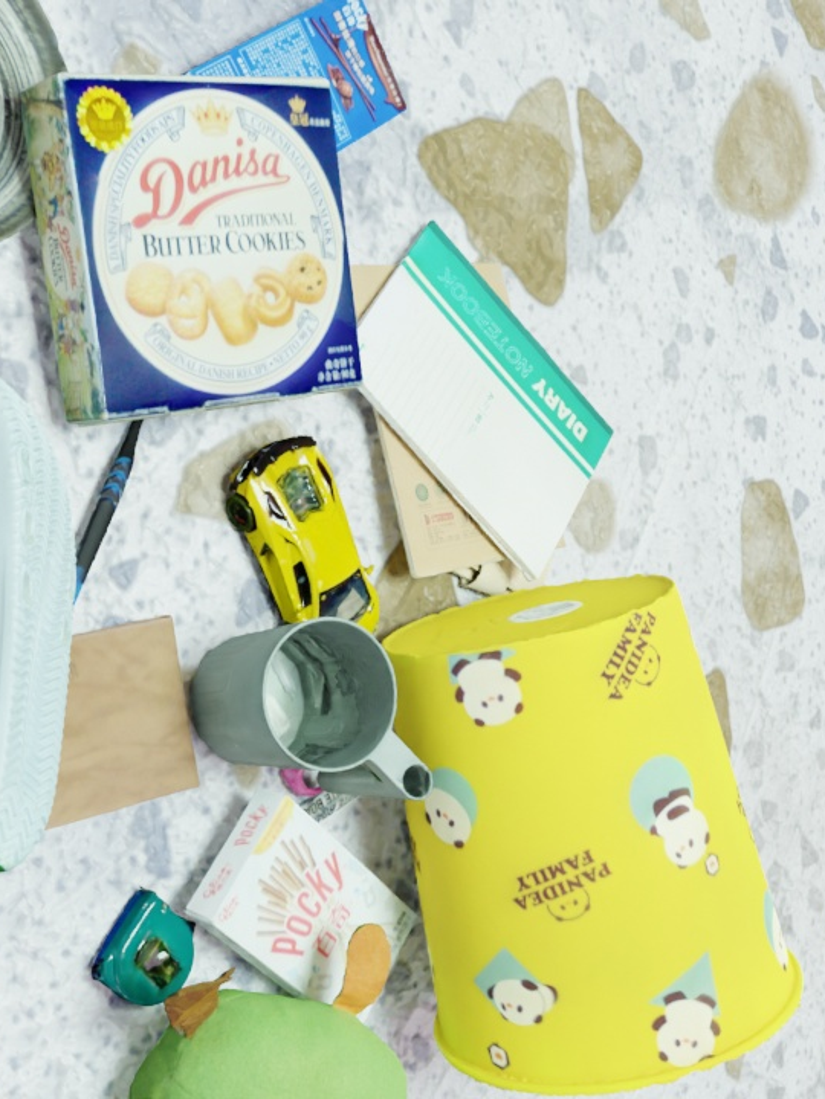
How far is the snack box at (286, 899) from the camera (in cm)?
84.2
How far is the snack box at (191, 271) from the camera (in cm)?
78.4
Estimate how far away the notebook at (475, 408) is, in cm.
94.4
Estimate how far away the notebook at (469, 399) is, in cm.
94.6
